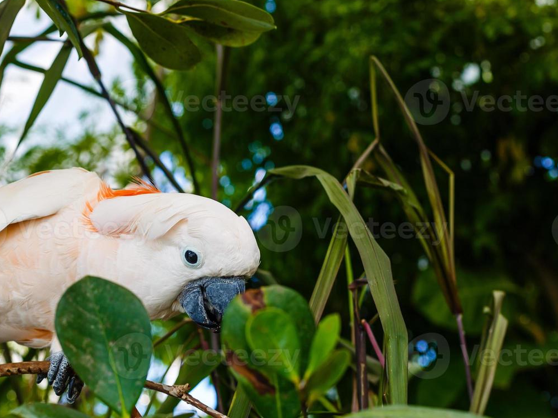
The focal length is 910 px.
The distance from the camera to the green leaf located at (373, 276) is 74.3 centimetres.
